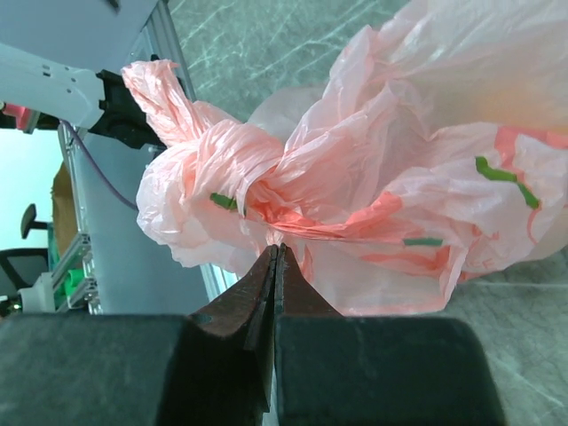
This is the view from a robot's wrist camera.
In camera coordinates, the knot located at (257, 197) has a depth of 133mm.
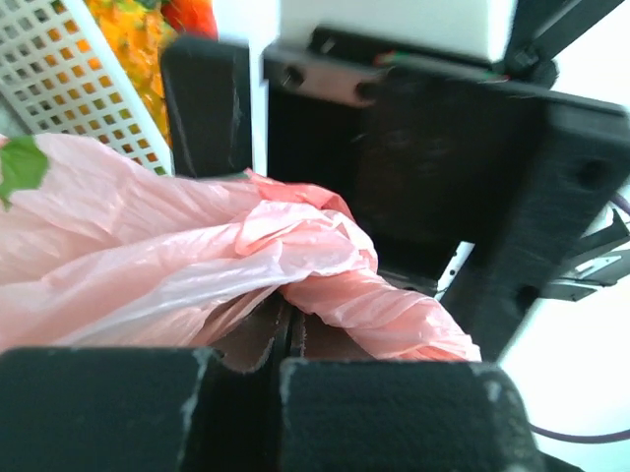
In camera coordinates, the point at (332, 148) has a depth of 119mm.
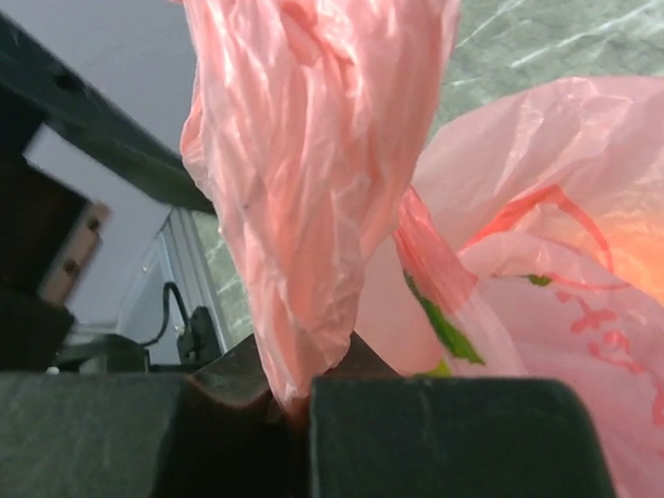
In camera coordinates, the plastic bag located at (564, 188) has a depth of 232mm.
